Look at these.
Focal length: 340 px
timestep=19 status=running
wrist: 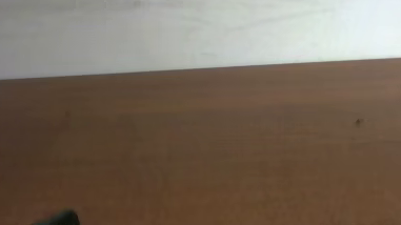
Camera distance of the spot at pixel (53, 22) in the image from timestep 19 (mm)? Around 612mm.
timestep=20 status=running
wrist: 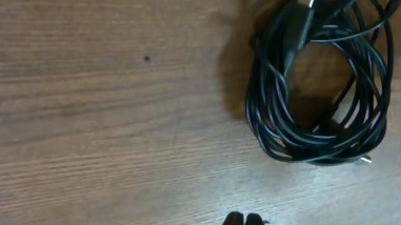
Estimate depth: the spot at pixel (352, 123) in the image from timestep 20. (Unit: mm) 229mm from the camera.
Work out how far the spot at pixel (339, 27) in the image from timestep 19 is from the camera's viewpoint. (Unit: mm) The spot at pixel (339, 27) in the image from timestep 19 sits about 569mm away.
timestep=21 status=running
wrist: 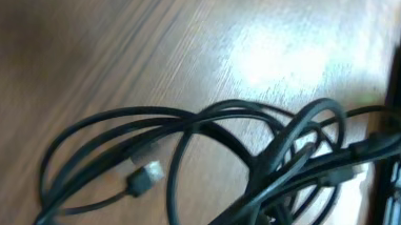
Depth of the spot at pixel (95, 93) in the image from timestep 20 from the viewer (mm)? Close to 176mm.
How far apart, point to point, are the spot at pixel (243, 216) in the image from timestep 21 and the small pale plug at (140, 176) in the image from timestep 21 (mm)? About 181mm apart.
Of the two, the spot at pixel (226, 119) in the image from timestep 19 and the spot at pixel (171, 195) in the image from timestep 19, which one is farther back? The spot at pixel (226, 119) in the image from timestep 19 sits farther back.
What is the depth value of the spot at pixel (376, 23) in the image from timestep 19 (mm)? Approximately 559mm.
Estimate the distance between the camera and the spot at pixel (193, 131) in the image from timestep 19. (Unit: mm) Close to 451mm.
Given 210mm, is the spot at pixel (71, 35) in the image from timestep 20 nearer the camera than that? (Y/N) Y
